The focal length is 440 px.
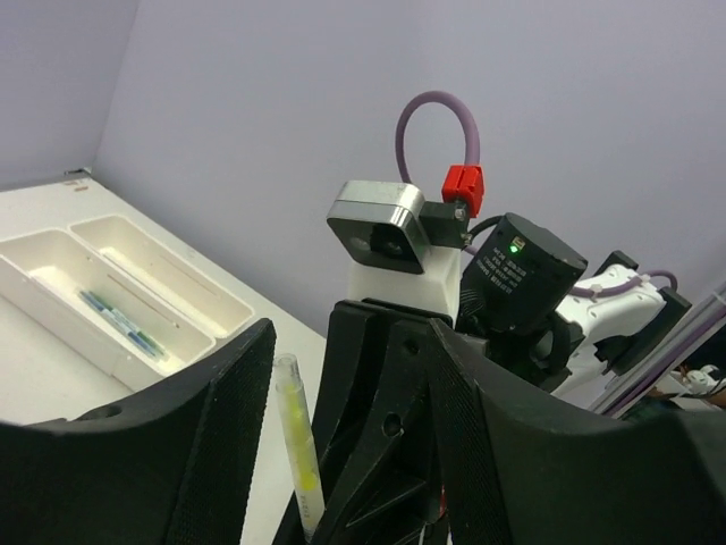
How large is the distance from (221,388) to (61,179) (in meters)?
0.895

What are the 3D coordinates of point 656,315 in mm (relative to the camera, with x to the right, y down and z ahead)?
(292, 40, 447)

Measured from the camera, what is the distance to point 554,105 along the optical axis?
0.626m

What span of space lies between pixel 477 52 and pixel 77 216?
2.216 feet

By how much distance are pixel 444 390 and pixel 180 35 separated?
0.835m

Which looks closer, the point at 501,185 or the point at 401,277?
the point at 401,277

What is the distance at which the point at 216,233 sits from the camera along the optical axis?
844mm

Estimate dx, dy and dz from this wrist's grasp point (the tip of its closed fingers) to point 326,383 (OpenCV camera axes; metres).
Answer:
(-0.012, 0.026, 0.058)

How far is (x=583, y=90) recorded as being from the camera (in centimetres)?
60.9

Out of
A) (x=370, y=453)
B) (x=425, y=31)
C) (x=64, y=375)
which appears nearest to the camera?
(x=370, y=453)

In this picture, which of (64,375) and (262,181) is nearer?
(64,375)

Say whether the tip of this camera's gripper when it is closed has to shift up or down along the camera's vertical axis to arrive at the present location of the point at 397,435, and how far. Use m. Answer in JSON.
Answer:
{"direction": "down", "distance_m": 0.041}

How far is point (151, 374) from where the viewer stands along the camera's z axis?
1.616ft

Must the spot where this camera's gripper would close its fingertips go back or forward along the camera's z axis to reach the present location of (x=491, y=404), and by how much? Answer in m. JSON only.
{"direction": "back", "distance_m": 0.070}

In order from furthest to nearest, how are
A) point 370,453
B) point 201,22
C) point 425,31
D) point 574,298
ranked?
point 201,22 → point 425,31 → point 574,298 → point 370,453

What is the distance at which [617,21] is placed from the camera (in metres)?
0.573

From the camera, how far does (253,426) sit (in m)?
0.120

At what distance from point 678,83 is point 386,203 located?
601mm

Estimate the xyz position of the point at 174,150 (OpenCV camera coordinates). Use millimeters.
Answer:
(-363, -232, 813)

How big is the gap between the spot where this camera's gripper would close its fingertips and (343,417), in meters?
0.064

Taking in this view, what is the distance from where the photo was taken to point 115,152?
0.849 m

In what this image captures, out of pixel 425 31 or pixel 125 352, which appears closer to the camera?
pixel 125 352

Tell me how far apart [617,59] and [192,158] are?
69.9 cm

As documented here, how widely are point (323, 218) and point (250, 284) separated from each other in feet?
0.680

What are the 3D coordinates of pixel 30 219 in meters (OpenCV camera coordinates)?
(-0.509, -0.084, 0.654)

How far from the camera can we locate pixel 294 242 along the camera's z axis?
2.652 feet

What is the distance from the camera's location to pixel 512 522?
0.229 feet
